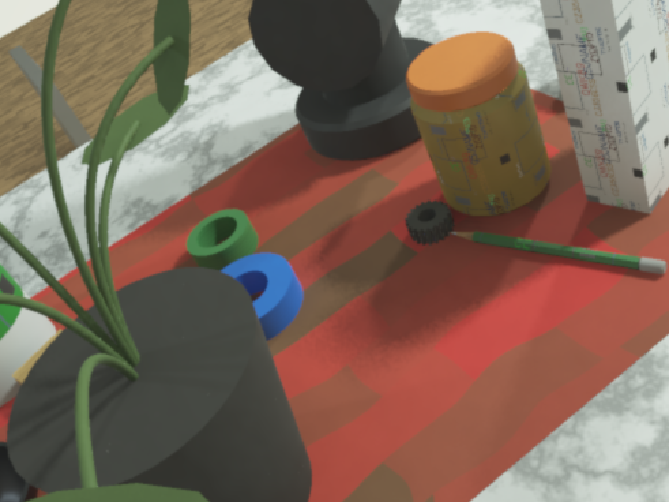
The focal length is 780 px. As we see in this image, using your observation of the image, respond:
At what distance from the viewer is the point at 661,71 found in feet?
1.351

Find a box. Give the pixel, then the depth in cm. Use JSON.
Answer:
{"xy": [627, 21], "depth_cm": 37.3}

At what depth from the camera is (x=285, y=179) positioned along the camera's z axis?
61.3 cm

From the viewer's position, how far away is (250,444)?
1.092 feet

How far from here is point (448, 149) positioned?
18.03 inches

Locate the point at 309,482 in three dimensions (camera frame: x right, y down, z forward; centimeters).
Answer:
(-1.2, 11.4, 39.7)

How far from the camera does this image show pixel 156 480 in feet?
1.005

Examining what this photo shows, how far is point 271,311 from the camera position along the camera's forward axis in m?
0.478

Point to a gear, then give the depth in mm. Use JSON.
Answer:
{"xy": [429, 223], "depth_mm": 490}

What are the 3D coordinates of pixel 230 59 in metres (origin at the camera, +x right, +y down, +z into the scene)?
(-0.111, -0.205, 0.826)

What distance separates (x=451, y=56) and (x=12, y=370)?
353 mm

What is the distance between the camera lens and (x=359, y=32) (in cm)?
52.1

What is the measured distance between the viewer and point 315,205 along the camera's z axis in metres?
0.572
